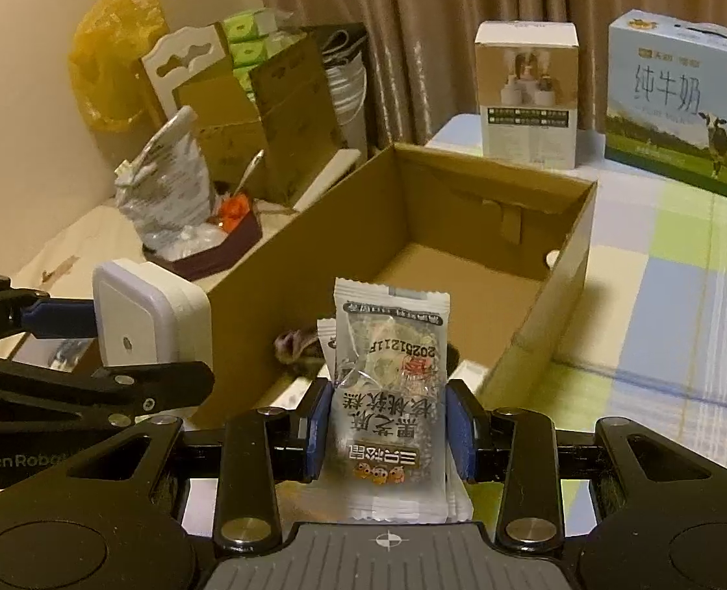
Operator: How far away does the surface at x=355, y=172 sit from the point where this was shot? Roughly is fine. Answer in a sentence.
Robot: It's about 45 centimetres away.
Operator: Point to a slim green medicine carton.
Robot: I can't tell, because I don't see any slim green medicine carton.
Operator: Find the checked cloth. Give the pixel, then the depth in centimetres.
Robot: x=714, y=292, 41 centimetres
